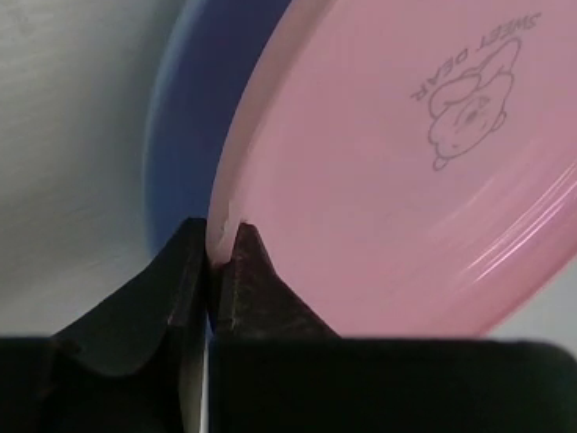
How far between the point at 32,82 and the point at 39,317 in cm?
7.6

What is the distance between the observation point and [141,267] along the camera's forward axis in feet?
0.65

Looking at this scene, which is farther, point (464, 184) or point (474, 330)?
point (474, 330)

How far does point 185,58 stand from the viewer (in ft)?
0.49

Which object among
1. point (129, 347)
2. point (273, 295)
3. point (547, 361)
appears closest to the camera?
point (547, 361)

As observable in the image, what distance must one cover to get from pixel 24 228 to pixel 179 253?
71 mm

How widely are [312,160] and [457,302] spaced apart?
0.11m

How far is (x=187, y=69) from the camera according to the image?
0.490 feet

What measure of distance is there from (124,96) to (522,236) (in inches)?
6.16

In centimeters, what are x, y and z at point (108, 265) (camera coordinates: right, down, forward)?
(-5.6, 1.5, 19.1)

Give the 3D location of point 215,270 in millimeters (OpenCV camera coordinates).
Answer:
(-15, 11, 124)

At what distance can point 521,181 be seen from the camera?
0.733ft

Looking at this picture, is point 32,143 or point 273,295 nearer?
point 273,295

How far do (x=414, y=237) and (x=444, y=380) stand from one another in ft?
0.58

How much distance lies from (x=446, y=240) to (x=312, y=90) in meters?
0.11

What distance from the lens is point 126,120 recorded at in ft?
0.55

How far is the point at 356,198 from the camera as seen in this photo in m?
0.17

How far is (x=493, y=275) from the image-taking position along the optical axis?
0.24m

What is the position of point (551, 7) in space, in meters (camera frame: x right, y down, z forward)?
(0.072, -0.058, 0.171)

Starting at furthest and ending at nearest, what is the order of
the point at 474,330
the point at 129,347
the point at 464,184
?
the point at 474,330, the point at 464,184, the point at 129,347

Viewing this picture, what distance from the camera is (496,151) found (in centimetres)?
20.4

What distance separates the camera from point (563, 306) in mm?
440

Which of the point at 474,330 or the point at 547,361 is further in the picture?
the point at 474,330
